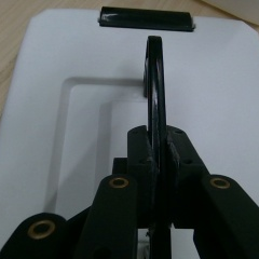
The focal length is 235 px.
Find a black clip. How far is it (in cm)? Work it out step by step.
Pixel: (146, 18)
Edges: (100, 16), (192, 22)
Size in the image = sqrt((192 - 100)^2 + (22 - 16)^2) = 92 px
Actual size ≈ 6.7 cm
Distance = focal length * actual size / size in the image = 235 * 6.7 / 92 = 17.1 cm
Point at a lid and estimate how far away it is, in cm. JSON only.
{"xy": [234, 108], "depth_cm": 16.0}
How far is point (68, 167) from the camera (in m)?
0.15
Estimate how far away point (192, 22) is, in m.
0.17
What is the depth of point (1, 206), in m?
0.13
